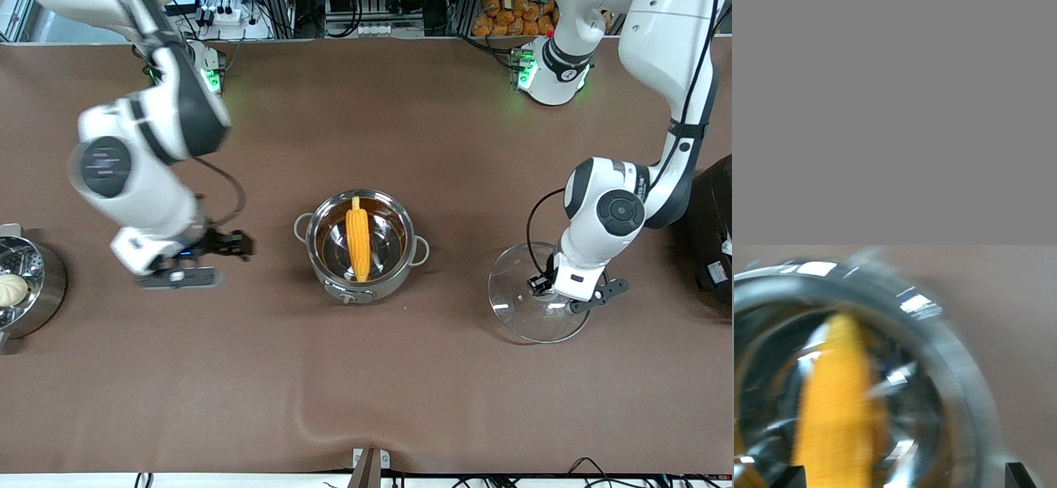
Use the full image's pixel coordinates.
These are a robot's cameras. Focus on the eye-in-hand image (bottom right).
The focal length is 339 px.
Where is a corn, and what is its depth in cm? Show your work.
Position in the image: (832, 423)
Edge pixels: (797, 431), (874, 442)
Size in pixels = √((874 − 797)² + (442 − 431)²) = 78 px
Actual size ≈ 5.3 cm
Depth = focal length × actual size ÷ size in pixels = 339 × 5.3 ÷ 78 = 23.0 cm
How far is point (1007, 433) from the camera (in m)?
0.33
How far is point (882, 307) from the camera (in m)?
0.24
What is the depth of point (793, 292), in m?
0.24
